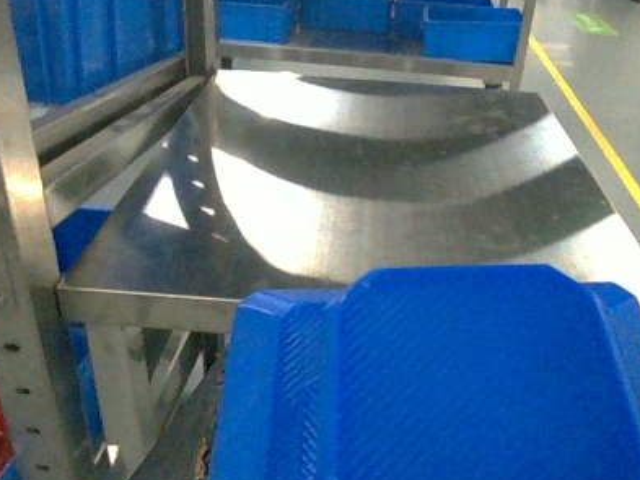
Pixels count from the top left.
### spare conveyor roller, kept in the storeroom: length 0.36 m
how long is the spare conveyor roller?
0.36 m

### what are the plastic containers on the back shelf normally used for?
storing and carrying parts

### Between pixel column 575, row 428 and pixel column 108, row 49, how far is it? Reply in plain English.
The distance separating pixel column 108, row 49 and pixel column 575, row 428 is roughly 91.6cm.

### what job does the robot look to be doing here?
probably handling items at a workstation

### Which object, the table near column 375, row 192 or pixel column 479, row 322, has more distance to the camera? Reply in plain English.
Comparing the table near column 375, row 192 with pixel column 479, row 322, the object at greater depth is the table near column 375, row 192.

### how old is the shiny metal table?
Can't tell the table's age from a photo.

